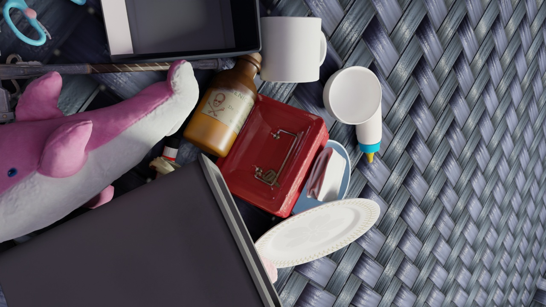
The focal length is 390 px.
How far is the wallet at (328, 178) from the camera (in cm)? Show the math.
Opposite edges: (332, 147), (318, 201)
Actual size: about 8.7 cm
Size in pixels = sqrt((332 - 318)^2 + (201 - 147)^2) = 56 px
Distance = focal length * actual size / size in pixels = 390 * 8.7 / 56 = 60.6 cm
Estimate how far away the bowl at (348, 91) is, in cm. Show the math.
Opposite edges: (322, 95), (381, 95)
Actual size: about 10.7 cm
Size in pixels = 381 - 322 = 59 px
Distance = focal length * actual size / size in pixels = 390 * 10.7 / 59 = 70.7 cm
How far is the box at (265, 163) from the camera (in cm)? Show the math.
Opposite edges: (296, 107), (247, 202)
Actual size: about 15.8 cm
Size in pixels = sqrt((296 - 247)^2 + (202 - 107)^2) = 107 px
Distance = focal length * actual size / size in pixels = 390 * 15.8 / 107 = 57.6 cm
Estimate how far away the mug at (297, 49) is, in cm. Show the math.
Opposite edges: (260, 51), (326, 51)
Actual size: about 10.2 cm
Size in pixels = 326 - 260 = 66 px
Distance = focal length * actual size / size in pixels = 390 * 10.2 / 66 = 60.3 cm
